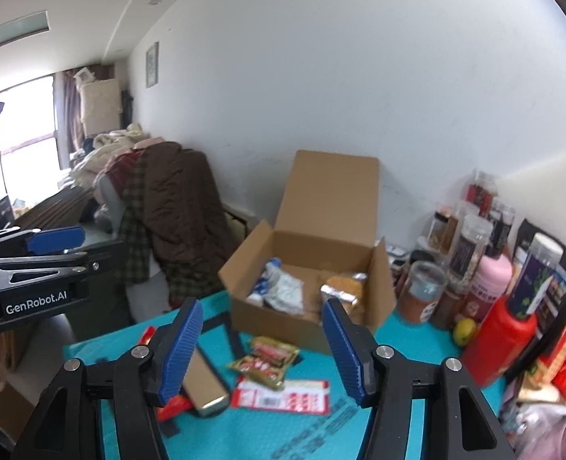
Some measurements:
- The spot at 183,123 is how far from the camera? No need to be exact. Answer in a sentence.
- From where the picture was taken, the spot at 183,123 is about 1.3 m away.
- Could you check which is nearer to the camera, the spot at 331,67 or the spot at 105,97? Answer in a sentence.
- Of the spot at 331,67 and the spot at 105,97, the one in front from the camera's view is the spot at 331,67.
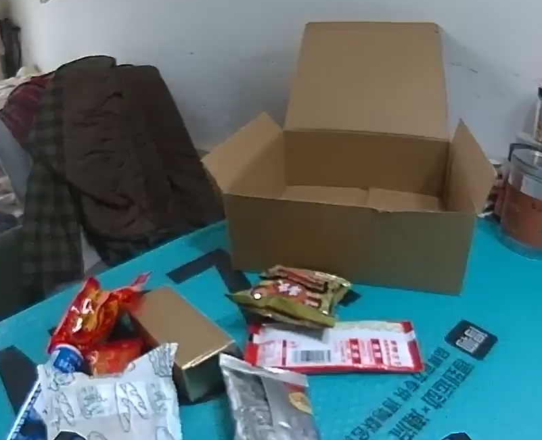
- The spot at 273,274 is how far from the camera? No need to be exact. Answer in a sentence.
- From where the picture was taken, the spot at 273,274 is about 0.4 m away.
- Could you check which is nearer to the camera, the spot at 210,138 or the spot at 505,247? Answer in a sentence.
- Of the spot at 210,138 and the spot at 505,247, the one in front from the camera's view is the spot at 505,247.
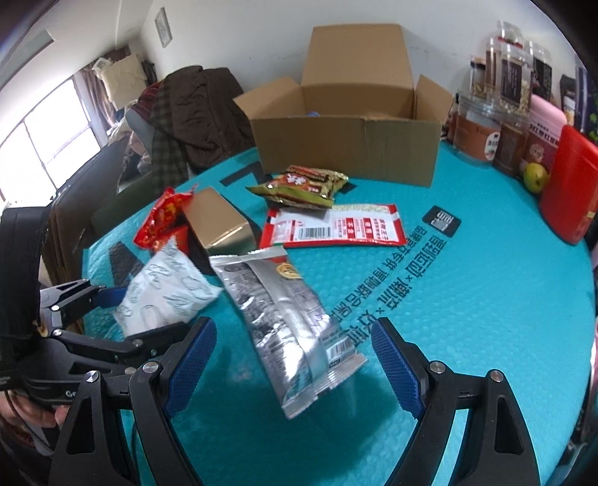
- The spot at 198,179 is how far from the camera? No need to be exact. Answer in a sentence.
- From where the picture was taken, the spot at 198,179 is about 0.3 m away.
- Could you check which is nearer to the camera, the spot at 316,381 or the spot at 289,110? Answer in a sentence.
- Of the spot at 316,381 and the spot at 289,110, the one in front from the camera's view is the spot at 316,381.
